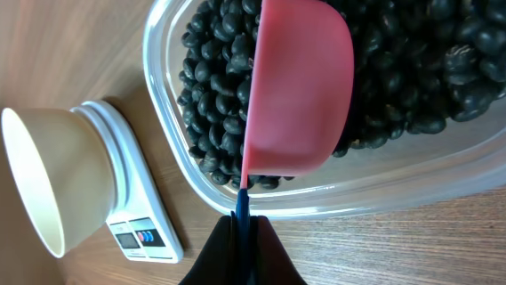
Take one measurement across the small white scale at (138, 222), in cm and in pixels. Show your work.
Physical size ≈ 21.2 cm
Opposite edges: (87, 102), (155, 261)
Size in pixels = √((155 − 87)² + (261 − 102)²) = 173 px
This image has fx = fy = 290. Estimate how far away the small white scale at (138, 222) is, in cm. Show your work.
Depth = focal length × physical size ÷ size in pixels = 290 × 21.2 ÷ 173 = 35.5 cm
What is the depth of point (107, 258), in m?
0.540
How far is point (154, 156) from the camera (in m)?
0.327
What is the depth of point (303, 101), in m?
0.086
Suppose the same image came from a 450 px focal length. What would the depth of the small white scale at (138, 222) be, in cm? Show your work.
Depth = focal length × physical size ÷ size in pixels = 450 × 21.2 ÷ 173 = 55.1 cm
